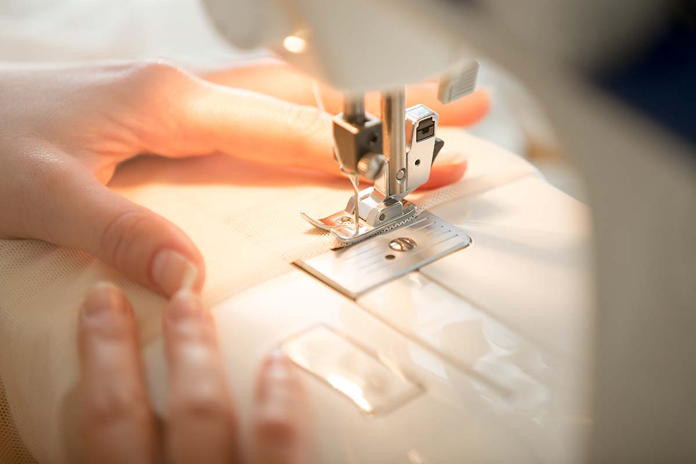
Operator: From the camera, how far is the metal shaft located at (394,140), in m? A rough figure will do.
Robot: 0.30 m
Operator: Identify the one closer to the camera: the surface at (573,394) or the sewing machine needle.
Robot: the surface at (573,394)
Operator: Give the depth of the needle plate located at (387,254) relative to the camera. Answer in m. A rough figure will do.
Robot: 0.31 m
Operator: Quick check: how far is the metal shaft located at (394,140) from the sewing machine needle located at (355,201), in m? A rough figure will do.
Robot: 0.02 m
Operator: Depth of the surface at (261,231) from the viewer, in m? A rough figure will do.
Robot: 0.32 m
